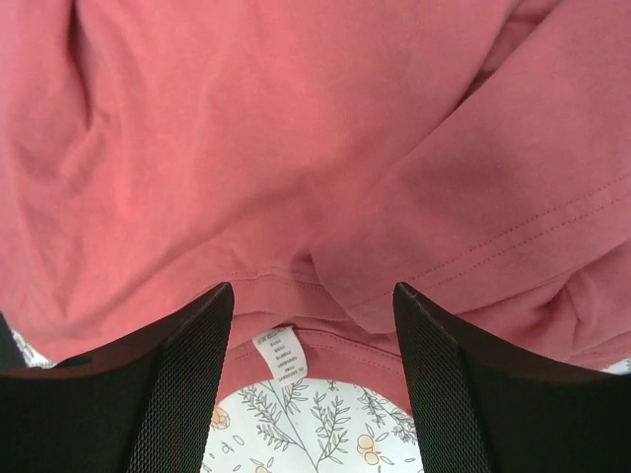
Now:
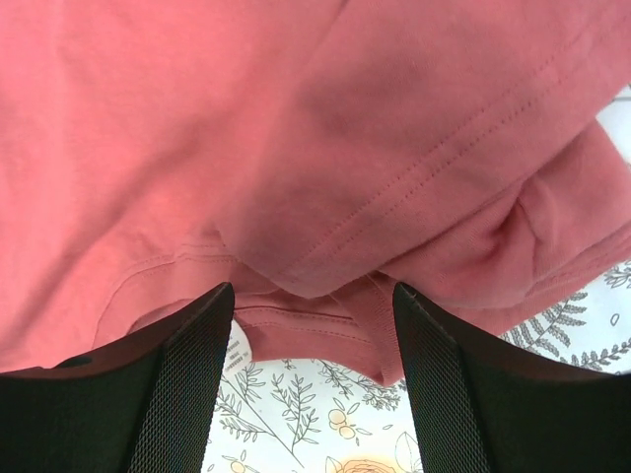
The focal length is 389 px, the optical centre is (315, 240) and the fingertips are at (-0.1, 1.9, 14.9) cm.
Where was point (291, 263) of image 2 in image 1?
[366, 301]
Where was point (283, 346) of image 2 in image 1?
[332, 368]
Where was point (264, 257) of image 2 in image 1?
[346, 291]
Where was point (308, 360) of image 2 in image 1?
[351, 385]
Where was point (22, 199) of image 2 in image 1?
[140, 203]
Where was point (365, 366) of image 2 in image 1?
[401, 399]
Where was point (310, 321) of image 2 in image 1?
[362, 351]
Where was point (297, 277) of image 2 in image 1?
[368, 313]
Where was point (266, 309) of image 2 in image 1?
[326, 334]
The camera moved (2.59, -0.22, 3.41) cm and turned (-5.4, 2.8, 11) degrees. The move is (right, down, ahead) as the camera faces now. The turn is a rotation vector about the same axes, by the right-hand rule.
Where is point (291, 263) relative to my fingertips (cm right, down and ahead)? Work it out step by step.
In image 1: (366, 301)
Lens distortion: small
Without the rotation = (366, 301) rotated by (5.4, -2.8, -11) degrees = (354, 255)
Disparity in x = 354 − 291 = 63 px
Pixels from centre = 354 − 315 = 39 px
Depth = (focal length × move right − pixels from centre × move ahead) ÷ disparity = (389 × 2.59 − 39 × 3.41) ÷ 63 = (1007.51 − 132.99) ÷ 63 = 874.52 ÷ 63 = 13.9 cm
Right of the camera = (x − centre x) × depth ÷ focal length = (291 − 315) × 13.9 ÷ 389 = -0.9 cm
Down from the camera = (y − centre y) × depth ÷ focal length = (263 − 240) × 13.9 ÷ 389 = 0.8 cm
Offset = (right, down, depth) − fingertips = (-0.9, 0.8, 13.9) − (-0.1, 1.9, 14.9) = (-0.8, -1.1, -1.0) cm
Between the fingers? maybe
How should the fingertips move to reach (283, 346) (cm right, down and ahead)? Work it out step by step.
In image 1: (332, 368)
Lens distortion: small
Without the rotation = (332, 368) rotated by (5.4, -2.8, -11) degrees = (333, 325)
Disparity in x = 333 − 283 = 50 px
Pixels from centre = 333 − 315 = 18 px
Depth = (focal length × move right − pixels from centre × move ahead) ÷ disparity = (389 × 2.59 − 18 × 3.41) ÷ 50 = (1007.51 − 61.38) ÷ 50 = 946.13 ÷ 50 = 18.9 cm
Right of the camera = (x − centre x) × depth ÷ focal length = (283 − 315) × 18.9 ÷ 389 = -1.6 cm
Down from the camera = (y − centre y) × depth ÷ focal length = (346 − 240) × 18.9 ÷ 389 = 5.2 cm
Offset = (right, down, depth) − fingertips = (-1.6, 5.2, 18.9) − (-0.1, 1.9, 14.9) = (-1.5, 3.3, 4.0) cm
Between the fingers? no
